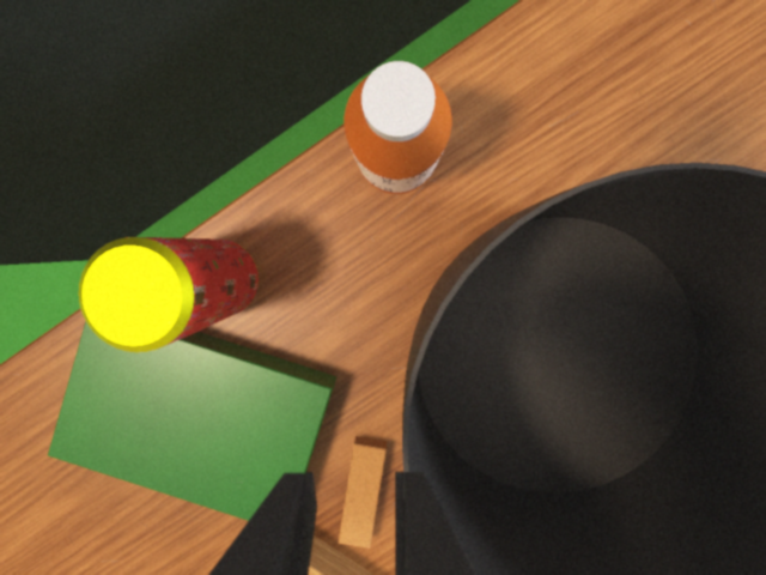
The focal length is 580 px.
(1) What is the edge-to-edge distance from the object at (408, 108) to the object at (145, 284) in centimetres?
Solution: 9.2 cm
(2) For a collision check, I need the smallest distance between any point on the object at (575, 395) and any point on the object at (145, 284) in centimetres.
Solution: 10.1 cm
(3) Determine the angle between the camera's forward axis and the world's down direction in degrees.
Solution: 5 deg
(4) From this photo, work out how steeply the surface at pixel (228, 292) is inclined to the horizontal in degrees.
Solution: 90 deg
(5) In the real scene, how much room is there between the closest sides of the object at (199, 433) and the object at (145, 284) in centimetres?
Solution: 1.3 cm
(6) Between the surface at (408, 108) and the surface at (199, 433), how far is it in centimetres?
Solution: 24.6 cm
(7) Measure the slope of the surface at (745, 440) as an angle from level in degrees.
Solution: 86 deg
